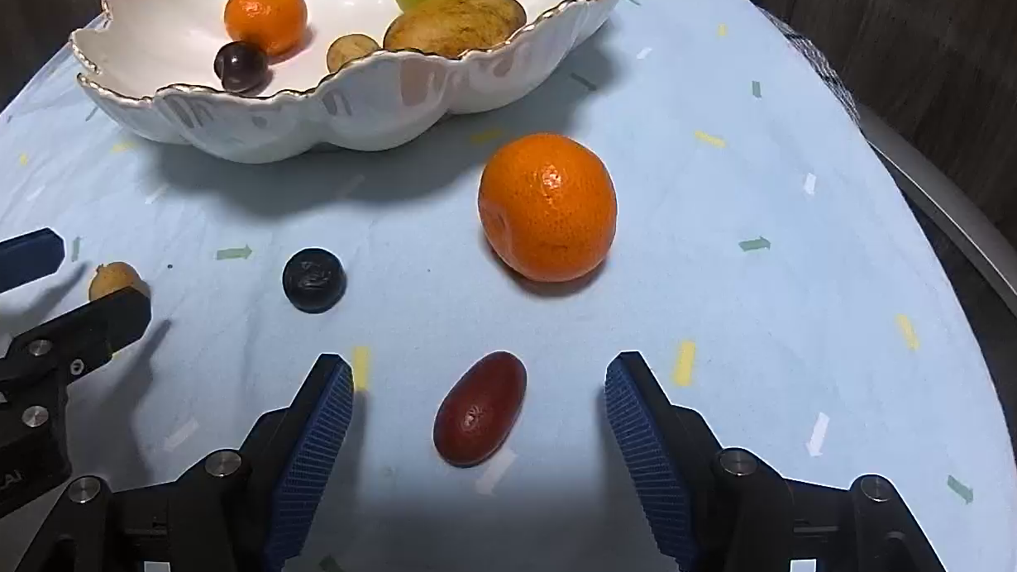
Prompt: What's the grasp width for the red fruit located at (479,407)? Give it in centimetres.
Response: 1.9 centimeters.

Prompt: Please determine how far apart the white scalloped bowl located at (273,134) and the dark blue fruit located at (313,279) are.
1: 3.2 centimeters 2: 4.9 centimeters 3: 2.1 centimeters 4: 7.4 centimeters
Response: 2: 4.9 centimeters

Prompt: From the camera, how far is the white scalloped bowl?
1: 3.4 centimeters 2: 33.0 centimeters 3: 15.4 centimeters 4: 7.2 centimeters
Response: 3: 15.4 centimeters

Prompt: Say the depth of the red fruit located at (479,407).
1: 12.2 centimeters 2: 26.1 centimeters
Response: 1: 12.2 centimeters

